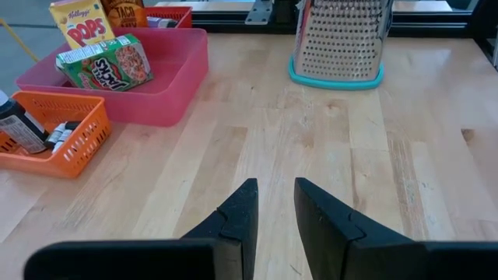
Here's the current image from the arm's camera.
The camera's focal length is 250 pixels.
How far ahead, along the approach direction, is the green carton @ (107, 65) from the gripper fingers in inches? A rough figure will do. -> The green carton: 13 inches.
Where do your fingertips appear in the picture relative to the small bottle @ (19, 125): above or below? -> In the picture, the fingertips are below the small bottle @ (19, 125).
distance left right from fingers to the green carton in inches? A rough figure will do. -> I'd say 9 inches left.
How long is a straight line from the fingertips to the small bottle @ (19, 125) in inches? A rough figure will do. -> Close to 15 inches.
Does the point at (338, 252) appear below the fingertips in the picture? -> Yes.
